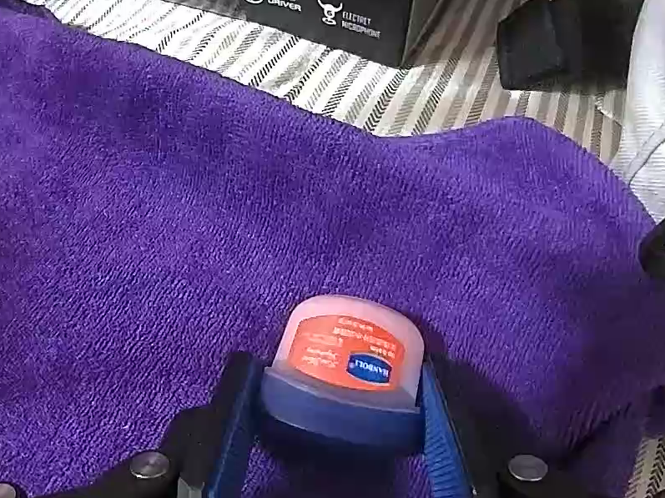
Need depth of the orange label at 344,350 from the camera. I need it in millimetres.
110 mm

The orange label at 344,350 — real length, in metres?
0.024 m

